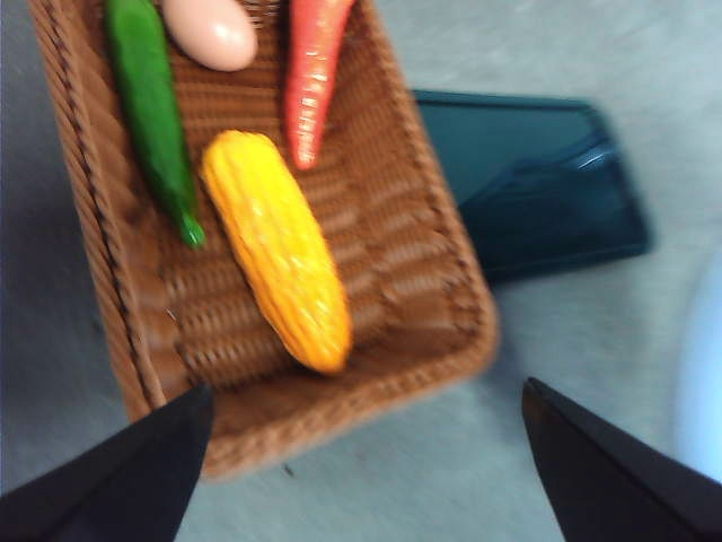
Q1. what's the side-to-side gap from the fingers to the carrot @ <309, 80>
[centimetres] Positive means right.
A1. -3.8

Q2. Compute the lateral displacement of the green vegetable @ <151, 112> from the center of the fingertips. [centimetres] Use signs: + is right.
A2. -11.9

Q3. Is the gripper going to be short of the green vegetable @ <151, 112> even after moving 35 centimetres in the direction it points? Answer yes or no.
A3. no

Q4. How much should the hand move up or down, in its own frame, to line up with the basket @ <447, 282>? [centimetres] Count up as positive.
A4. -4.3

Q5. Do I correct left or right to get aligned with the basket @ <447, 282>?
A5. right

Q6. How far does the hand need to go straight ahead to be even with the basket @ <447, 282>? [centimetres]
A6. 18.2

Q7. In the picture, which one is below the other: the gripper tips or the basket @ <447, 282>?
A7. the gripper tips

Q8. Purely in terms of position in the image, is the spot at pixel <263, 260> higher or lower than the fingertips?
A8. higher

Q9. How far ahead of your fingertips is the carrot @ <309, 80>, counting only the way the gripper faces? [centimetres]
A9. 23.8

